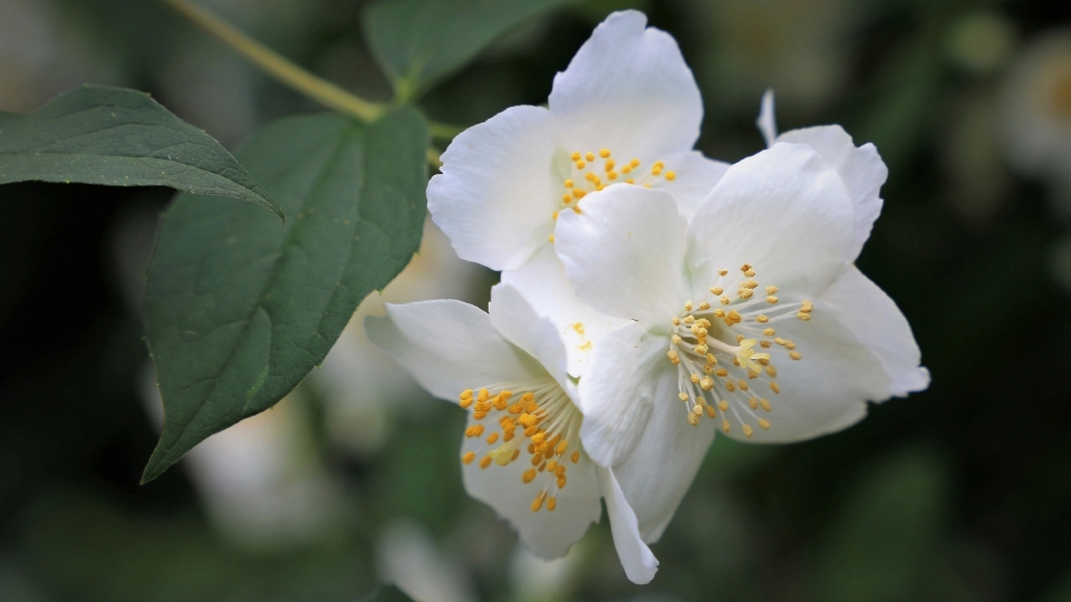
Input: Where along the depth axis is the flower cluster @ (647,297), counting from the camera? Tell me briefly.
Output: The scene depth at the flower cluster @ (647,297) is 12.9 centimetres.
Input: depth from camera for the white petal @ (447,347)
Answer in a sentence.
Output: In camera coordinates, the white petal @ (447,347) has a depth of 12.9 centimetres.
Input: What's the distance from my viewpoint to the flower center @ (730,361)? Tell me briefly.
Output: The depth of the flower center @ (730,361) is 13.5 centimetres.
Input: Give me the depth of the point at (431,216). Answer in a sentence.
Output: The distance from the camera to the point at (431,216) is 12.5 centimetres.
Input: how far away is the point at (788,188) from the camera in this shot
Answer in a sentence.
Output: The point at (788,188) lies at roughly 12.7 centimetres from the camera.
